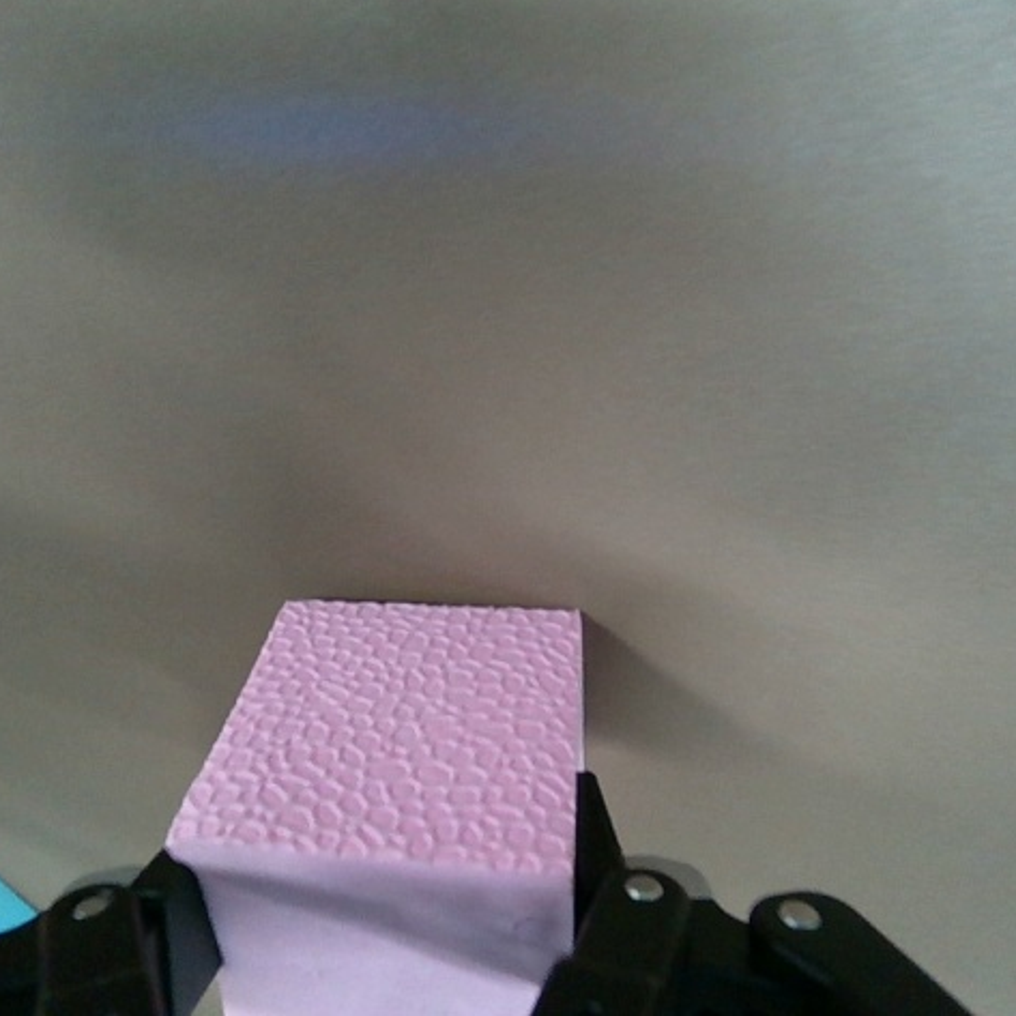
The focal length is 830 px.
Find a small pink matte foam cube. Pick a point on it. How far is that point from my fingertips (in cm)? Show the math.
Where the fingertips would meet: at (408, 806), depth ≈ 16.4 cm
Small pink matte foam cube: at (374, 828), depth ≈ 11.7 cm
Ahead = object depth − fingertip depth = 11.7 − 16.4 = -4.7 cm
Right of the fingertips ≈ -0.2 cm
Down from the fingertips ≈ -1.4 cm
Straight-line distance = √(ahead² + right² + down²) = √((-4.7)² + (-0.2)² + (-1.4)²) = 4.9 cm
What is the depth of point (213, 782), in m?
0.125
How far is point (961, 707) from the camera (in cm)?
14.5
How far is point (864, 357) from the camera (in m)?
0.121
